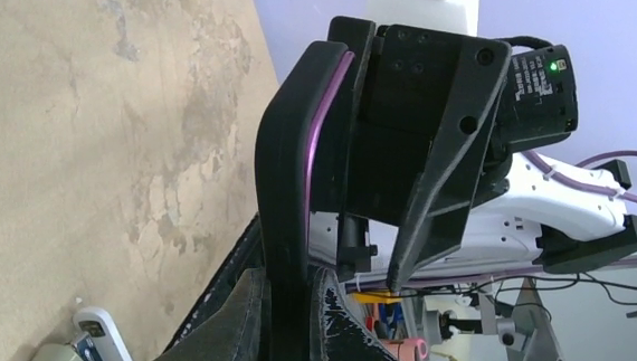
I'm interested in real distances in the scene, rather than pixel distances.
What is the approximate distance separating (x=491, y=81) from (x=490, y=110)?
20 mm

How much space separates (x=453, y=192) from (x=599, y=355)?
341.5 centimetres

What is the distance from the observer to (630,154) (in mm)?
741

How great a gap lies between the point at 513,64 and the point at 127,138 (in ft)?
1.041

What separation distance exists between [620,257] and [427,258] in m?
0.385

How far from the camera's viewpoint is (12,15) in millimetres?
332

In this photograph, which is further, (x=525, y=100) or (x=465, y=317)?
(x=465, y=317)

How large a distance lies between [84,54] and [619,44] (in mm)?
689

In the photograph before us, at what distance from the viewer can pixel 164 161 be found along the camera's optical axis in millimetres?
470

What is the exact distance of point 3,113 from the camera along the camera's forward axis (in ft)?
1.028

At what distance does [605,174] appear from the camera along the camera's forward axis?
18.90 inches

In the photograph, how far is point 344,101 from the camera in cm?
22.4

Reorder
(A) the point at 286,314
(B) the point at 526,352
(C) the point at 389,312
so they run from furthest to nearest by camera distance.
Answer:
(C) the point at 389,312 > (B) the point at 526,352 > (A) the point at 286,314

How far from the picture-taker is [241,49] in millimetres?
680

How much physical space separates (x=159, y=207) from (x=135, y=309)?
9.8 centimetres

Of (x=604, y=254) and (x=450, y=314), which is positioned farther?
(x=450, y=314)

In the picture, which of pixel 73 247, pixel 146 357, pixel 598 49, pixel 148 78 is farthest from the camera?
pixel 598 49

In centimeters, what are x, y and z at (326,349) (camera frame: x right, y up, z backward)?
(0.1, -3.0, -8.4)

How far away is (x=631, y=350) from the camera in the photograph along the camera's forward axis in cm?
290.0

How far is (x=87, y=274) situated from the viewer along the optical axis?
14.05 inches

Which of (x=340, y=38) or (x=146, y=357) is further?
(x=146, y=357)

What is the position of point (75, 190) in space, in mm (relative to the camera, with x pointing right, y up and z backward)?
(-183, -8, -359)

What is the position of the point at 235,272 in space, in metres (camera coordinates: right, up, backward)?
(-0.096, -0.106, -0.553)
